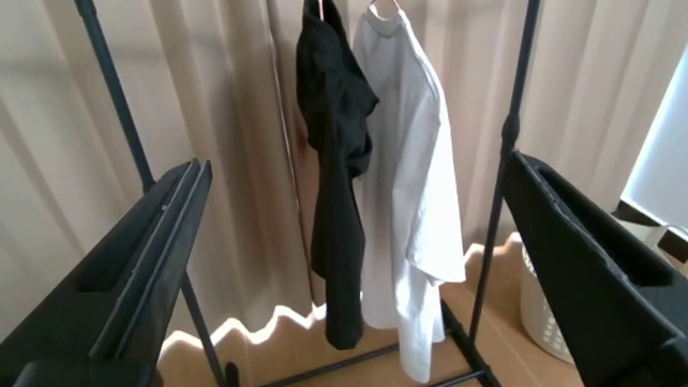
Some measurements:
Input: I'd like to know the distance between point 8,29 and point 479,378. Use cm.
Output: around 146 cm
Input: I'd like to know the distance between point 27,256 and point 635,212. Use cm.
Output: around 214 cm
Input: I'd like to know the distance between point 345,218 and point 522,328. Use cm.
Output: around 110 cm
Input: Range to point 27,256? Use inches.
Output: around 41 in
